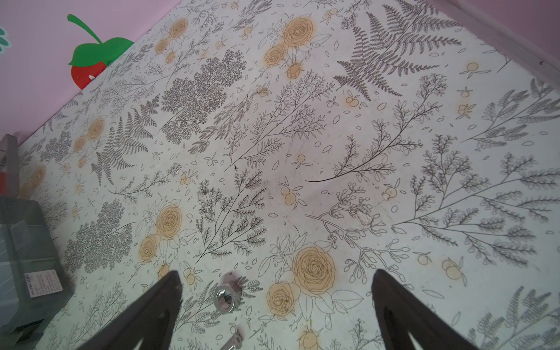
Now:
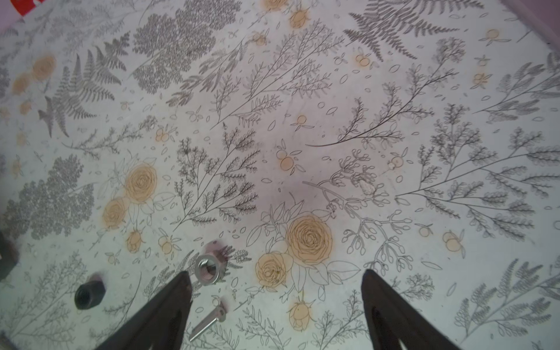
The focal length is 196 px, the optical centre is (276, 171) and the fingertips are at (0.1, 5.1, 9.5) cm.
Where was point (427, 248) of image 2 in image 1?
[427, 276]
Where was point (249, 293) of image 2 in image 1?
[262, 322]
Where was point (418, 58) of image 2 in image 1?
[403, 95]
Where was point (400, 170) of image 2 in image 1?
[394, 200]
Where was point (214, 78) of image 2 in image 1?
[226, 127]
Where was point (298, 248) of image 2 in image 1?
[304, 278]
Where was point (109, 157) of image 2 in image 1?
[144, 200]
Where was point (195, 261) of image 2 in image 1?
[214, 291]
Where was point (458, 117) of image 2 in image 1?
[446, 146]
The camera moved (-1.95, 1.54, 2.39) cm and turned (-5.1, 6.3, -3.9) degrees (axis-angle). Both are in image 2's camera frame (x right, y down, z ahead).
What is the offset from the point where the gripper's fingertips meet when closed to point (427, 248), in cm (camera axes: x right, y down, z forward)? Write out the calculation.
Same point in image 1: (427, 276)
Lens distortion: small
Corrected for the turn = (427, 276) rotated by (5.1, -6.3, 3.9) degrees = (384, 256)
Parallax in x = 384 - 427 = -43 px
Pixels from centre = 384 - 276 = 108 px
Depth = (focal length * move right - pixels from centre * move ahead) / parallax = (196 * (-1.95) - 108 * 2.39) / (-43) = (-382.2 - 258.12) / (-43) = -640.32 / (-43) = 14.9 cm
Right of the camera: about 11.5 cm
Down from the camera: about 5.5 cm
Offset = (right, down, depth) - fingertips = (11.5, 5.5, 14.9) - (0.1, 5.1, 9.5) = (11.4, 0.4, 5.4) cm
Would the fingertips close on that exact spot? no
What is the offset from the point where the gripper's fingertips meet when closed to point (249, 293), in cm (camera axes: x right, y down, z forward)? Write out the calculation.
Same point in image 1: (262, 322)
Lens distortion: small
Corrected for the turn = (262, 322) rotated by (5.1, -6.3, 3.9) degrees = (232, 296)
Parallax in x = 232 - 249 = -17 px
Pixels from centre = 232 - 276 = -44 px
Depth = (focal length * move right - pixels from centre * move ahead) / parallax = (196 * (-1.95) - (-44) * 2.39) / (-17) = (-382.2 - (-105.16)) / (-17) = -277.04 / (-17) = 16.3 cm
Right of the camera: about -2.2 cm
Down from the camera: about 9.5 cm
Offset = (right, down, depth) - fingertips = (-2.2, 9.5, 16.3) - (0.1, 5.1, 9.5) = (-2.3, 4.4, 6.8) cm
Would the fingertips close on that exact spot? no
